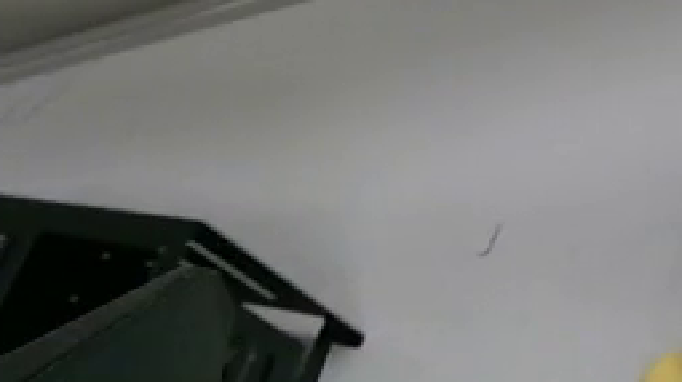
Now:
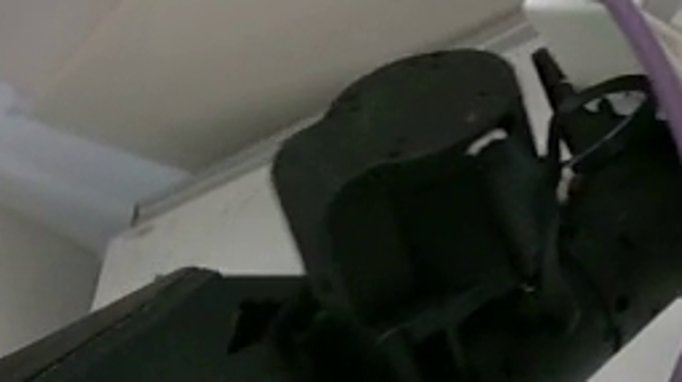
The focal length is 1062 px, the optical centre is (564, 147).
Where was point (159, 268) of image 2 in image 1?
out of view
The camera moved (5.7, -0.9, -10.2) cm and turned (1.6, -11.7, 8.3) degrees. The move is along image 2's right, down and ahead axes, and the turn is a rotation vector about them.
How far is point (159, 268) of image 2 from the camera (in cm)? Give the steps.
Same point in image 1: out of view, so can't triangulate
Depth by eye ≈ 91.2 cm
